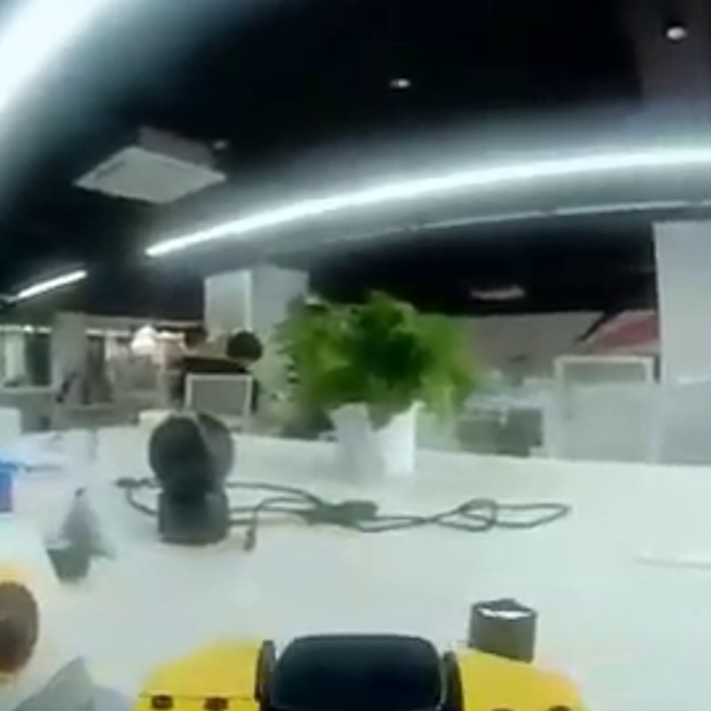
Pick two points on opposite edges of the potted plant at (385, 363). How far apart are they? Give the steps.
Real size ≈ 25.6 cm
Edge pixels: (320, 414), (447, 317)
Size in pixels = √((447 - 320)² + (414 - 317)²) = 160 px
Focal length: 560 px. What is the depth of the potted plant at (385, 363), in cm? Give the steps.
Depth = focal length × real size / size in pixels = 560 × 25.6 / 160 = 89.6 cm
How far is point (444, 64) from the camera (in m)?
2.680
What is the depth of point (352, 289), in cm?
538.2
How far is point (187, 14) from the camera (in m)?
2.110
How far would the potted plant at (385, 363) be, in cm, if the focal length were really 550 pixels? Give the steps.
Depth = focal length × real size / size in pixels = 550 × 25.6 / 160 = 88.0 cm
